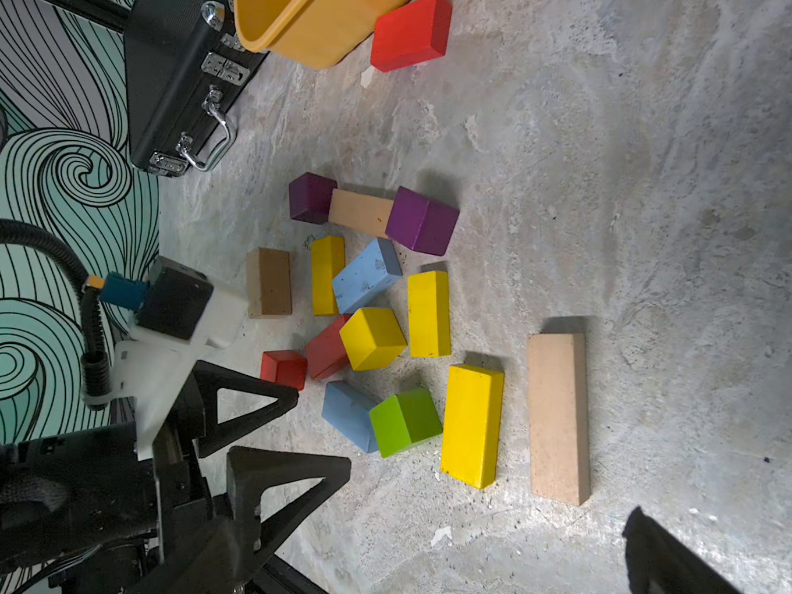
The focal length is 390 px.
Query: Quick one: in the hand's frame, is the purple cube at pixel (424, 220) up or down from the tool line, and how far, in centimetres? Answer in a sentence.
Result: It's 3 cm up.
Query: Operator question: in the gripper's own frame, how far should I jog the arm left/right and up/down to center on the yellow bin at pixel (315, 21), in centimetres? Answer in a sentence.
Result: Shift 8 cm to the left and 14 cm up.
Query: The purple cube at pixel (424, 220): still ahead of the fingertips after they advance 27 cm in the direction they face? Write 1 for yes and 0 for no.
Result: 0
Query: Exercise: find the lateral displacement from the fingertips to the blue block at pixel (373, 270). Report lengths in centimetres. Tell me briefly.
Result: 3 cm to the left, roughly.
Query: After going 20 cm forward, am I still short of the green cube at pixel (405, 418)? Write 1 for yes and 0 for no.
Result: 0
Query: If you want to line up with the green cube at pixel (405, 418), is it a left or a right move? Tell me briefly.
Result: Left, as far as I can tell.
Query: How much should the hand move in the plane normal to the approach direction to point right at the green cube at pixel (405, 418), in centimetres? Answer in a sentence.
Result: In the gripper's frame, pointing the fingers straight at the green cube at pixel (405, 418) calls for a shift of 1 cm to the left and 7 cm down.
